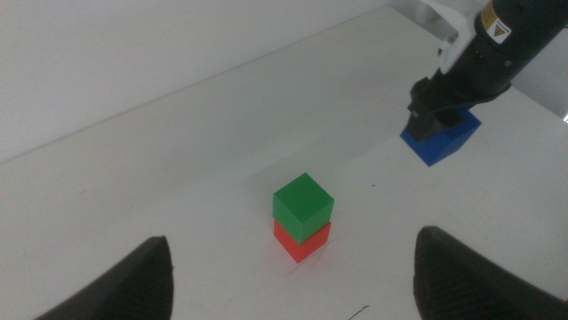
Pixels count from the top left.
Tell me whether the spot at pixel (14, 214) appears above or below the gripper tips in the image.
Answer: Above.
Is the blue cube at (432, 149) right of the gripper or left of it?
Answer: right
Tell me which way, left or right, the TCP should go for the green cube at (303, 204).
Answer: right
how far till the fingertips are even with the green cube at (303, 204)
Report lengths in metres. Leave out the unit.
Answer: 0.298
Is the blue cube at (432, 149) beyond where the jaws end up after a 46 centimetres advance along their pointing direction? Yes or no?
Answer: No.
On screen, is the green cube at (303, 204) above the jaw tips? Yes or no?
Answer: Yes.
